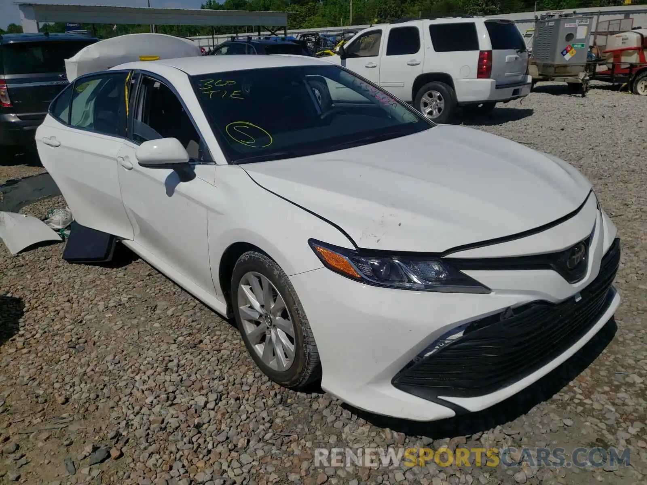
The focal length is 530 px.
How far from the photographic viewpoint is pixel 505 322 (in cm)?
214

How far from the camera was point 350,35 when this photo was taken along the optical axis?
33.8 meters

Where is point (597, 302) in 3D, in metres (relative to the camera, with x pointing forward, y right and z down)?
(2.61, 1.35, 0.29)

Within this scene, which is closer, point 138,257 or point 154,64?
point 154,64

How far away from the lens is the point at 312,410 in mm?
2697

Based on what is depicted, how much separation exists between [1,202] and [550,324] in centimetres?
634

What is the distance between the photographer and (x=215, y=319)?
3.60 metres

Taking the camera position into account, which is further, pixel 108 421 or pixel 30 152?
pixel 30 152

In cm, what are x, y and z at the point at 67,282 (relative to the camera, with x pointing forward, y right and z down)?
(433, -208, 32)

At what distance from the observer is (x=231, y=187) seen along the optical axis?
276 cm

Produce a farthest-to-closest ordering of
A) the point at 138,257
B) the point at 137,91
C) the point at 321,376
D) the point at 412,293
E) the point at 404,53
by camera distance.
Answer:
the point at 404,53, the point at 138,257, the point at 137,91, the point at 321,376, the point at 412,293

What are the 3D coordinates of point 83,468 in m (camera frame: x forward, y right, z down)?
(2.43, -1.10, 1.03)

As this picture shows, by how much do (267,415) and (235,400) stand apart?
0.23m

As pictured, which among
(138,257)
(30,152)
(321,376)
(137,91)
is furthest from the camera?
(30,152)

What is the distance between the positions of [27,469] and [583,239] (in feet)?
9.01

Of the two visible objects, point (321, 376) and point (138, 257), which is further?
point (138, 257)

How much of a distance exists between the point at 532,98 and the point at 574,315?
41.4 ft

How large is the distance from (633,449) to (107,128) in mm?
3856

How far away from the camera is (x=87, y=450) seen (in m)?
2.53

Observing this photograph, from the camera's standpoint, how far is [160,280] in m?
4.25

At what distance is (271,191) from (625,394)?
2.03 metres

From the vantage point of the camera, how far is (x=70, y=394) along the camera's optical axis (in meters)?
2.96

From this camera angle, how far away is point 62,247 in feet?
16.5
